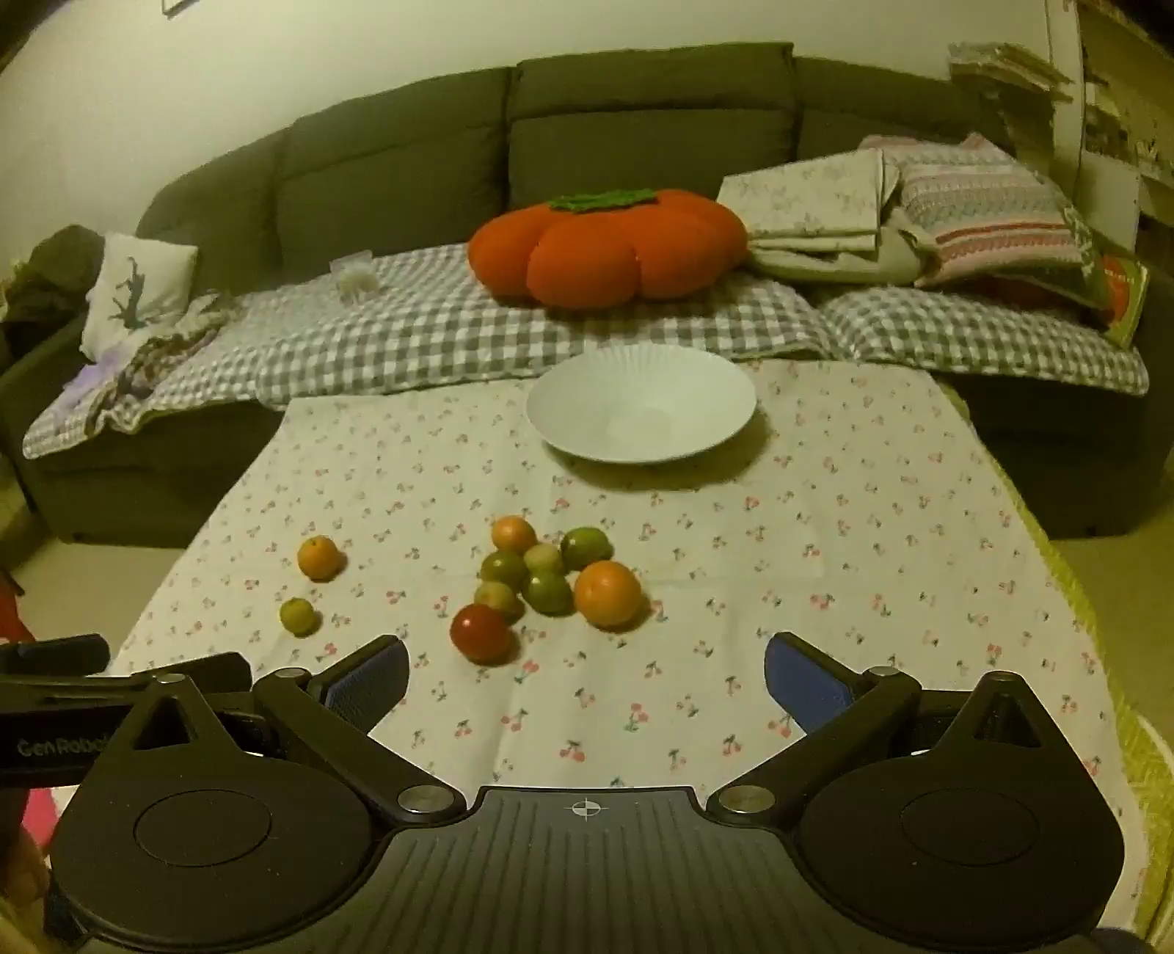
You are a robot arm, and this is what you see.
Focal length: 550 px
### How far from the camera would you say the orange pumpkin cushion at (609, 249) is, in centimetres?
The distance from the camera to the orange pumpkin cushion at (609, 249) is 55.6 centimetres.

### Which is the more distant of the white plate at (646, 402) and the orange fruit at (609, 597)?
Looking at the white plate at (646, 402) and the orange fruit at (609, 597), the one further back is the white plate.

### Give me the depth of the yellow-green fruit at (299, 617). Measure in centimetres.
The yellow-green fruit at (299, 617) is at a depth of 35.2 centimetres.

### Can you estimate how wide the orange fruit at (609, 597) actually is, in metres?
The physical width of the orange fruit at (609, 597) comes out to 0.044 metres.

